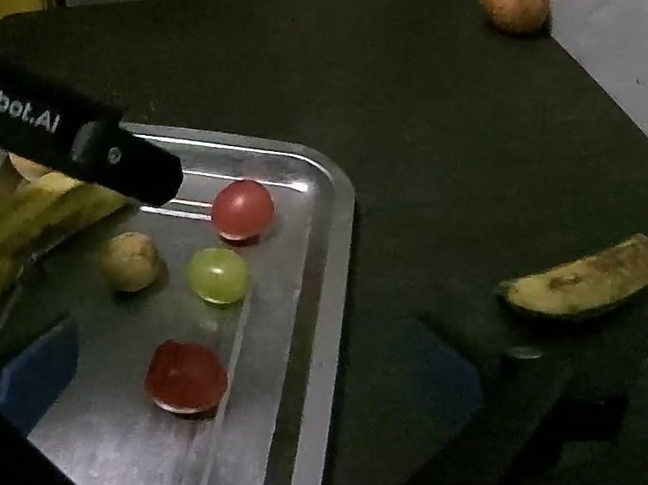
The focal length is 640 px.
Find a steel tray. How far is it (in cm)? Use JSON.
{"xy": [320, 264], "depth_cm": 30.2}
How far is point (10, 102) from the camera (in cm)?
13.6
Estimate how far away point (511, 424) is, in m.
0.072
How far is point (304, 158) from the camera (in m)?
0.354
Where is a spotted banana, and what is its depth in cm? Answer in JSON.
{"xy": [588, 285], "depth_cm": 26.6}
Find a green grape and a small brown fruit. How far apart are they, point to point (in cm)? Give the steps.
Green grape: at (218, 277), depth: about 28.5 cm
Small brown fruit: at (130, 262), depth: about 28.5 cm
Gap across the image: about 4.1 cm
Depth gap = 28.5 - 28.5 = 0.0 cm
Total distance = sqrt(gap across the image^2 + depth gap^2) = sqrt(4.1^2 + 0.0^2) = 4.1 cm
